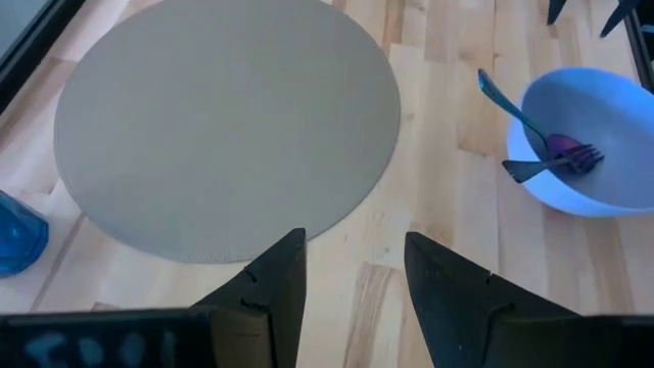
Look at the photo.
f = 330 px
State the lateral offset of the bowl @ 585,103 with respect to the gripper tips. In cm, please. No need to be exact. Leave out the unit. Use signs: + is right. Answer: 25
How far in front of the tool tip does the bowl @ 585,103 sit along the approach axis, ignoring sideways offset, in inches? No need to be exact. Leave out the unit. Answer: 10
